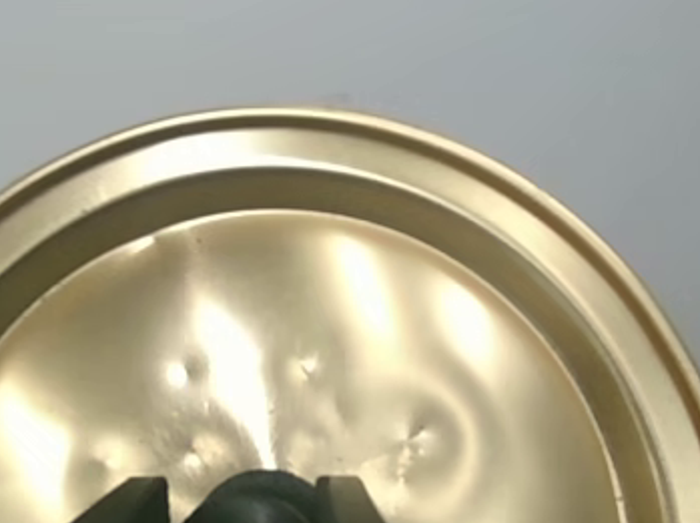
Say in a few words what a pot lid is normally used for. Covering a pot while cooking
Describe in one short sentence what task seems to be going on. A gripper seems to be reaching for a round, gold-coloured metal object.
Give me the depth of the lid at pixel (474,435). Use cm. Reply in plain English. 14.7 cm, roughly.
Taking depth into account, what's the distance between the spot at (55,451) and the lid at pixel (474,435) (cm)? Reply in plain English. 8.1 cm or so.
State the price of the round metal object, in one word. Unknown
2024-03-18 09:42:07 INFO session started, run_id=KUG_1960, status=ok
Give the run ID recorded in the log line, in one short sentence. The run ID is KUG_1960.
